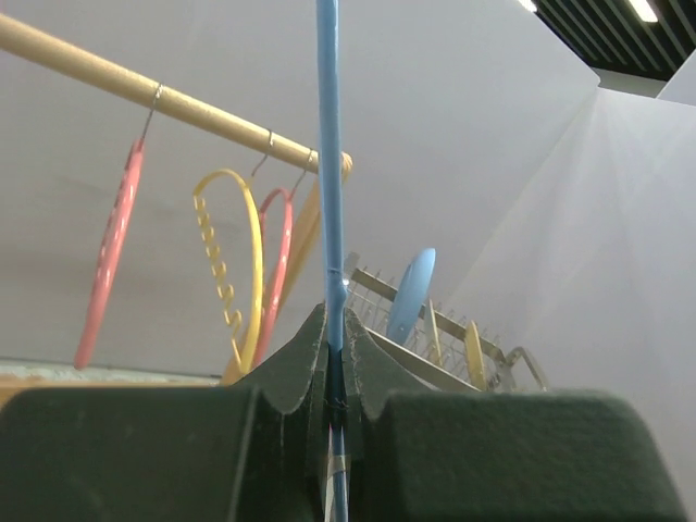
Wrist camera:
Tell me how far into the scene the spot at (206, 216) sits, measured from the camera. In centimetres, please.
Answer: 80.3 centimetres
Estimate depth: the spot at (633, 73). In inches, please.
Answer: 147.0 inches
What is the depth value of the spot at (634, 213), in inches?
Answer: 33.8 inches
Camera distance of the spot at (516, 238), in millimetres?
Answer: 1059 millimetres
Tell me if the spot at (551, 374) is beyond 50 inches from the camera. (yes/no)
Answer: no
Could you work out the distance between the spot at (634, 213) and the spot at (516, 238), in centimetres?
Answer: 26.0 centimetres
